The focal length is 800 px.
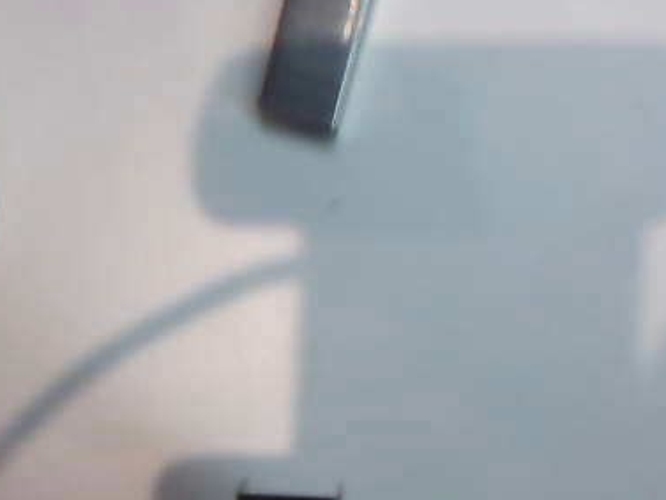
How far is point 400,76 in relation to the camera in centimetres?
12.8

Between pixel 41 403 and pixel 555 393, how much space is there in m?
0.085

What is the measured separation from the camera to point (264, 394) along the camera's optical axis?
0.432 feet

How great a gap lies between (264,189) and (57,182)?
0.033 meters

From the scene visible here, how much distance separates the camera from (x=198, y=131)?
130 millimetres

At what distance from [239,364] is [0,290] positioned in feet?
0.133

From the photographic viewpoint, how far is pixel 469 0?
127mm

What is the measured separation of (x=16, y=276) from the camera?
5.23 inches

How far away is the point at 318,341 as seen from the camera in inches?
5.14

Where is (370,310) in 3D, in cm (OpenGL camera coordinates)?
(0.6, -1.0, -13.0)

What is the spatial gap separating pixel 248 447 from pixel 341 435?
0.62 inches

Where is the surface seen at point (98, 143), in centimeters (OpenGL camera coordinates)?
(-3.8, 1.7, -13.1)

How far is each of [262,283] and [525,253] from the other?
4.3 cm

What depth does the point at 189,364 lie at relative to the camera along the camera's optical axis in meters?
0.132

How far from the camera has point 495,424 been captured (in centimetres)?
13.0

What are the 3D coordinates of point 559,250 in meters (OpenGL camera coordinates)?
(0.036, 0.000, -0.128)

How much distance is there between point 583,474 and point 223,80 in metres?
0.086

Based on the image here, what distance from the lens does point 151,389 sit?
0.133 m
